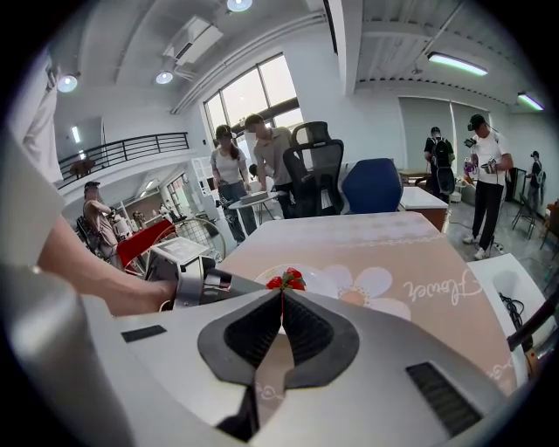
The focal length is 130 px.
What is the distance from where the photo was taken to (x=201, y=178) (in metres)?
3.273

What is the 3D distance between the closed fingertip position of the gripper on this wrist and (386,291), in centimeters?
20.5

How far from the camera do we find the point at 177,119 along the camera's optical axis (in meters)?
3.541

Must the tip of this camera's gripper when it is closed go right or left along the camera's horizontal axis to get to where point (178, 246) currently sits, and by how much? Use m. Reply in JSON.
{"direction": "left", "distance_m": 0.144}

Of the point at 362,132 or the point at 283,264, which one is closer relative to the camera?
the point at 283,264

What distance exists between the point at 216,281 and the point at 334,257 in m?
0.250

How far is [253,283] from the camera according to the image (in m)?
0.184

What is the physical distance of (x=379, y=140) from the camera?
7.542ft

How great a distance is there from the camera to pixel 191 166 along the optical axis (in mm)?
3057

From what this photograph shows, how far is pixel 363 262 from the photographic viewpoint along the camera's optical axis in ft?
0.815

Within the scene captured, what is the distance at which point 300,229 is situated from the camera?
17.86 inches

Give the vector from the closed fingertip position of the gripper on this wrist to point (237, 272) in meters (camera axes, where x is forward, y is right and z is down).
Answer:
(0.217, -0.112, 0.075)

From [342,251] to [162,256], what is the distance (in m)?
0.342

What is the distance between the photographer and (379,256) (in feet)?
0.811

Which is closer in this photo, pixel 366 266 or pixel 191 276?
pixel 191 276

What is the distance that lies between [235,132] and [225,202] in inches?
157.22

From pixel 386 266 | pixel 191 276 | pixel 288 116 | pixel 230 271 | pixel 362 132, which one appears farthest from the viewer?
pixel 288 116

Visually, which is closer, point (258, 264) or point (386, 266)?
point (386, 266)

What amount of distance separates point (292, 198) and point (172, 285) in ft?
3.976

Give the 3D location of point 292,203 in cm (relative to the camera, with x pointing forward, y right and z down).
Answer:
(127.0, 9.6, -19.7)

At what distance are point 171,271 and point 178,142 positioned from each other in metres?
6.148

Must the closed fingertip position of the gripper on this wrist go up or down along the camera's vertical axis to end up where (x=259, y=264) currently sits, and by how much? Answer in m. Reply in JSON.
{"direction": "down", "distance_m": 0.055}

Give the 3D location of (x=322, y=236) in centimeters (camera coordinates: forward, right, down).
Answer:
(38.1, 12.0, 3.6)

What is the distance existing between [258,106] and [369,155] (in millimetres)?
3521

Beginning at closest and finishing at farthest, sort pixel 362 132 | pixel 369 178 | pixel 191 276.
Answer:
pixel 191 276 → pixel 369 178 → pixel 362 132

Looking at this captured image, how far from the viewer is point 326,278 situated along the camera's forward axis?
242 millimetres

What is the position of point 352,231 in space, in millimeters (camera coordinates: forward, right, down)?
(359, 206, 23)
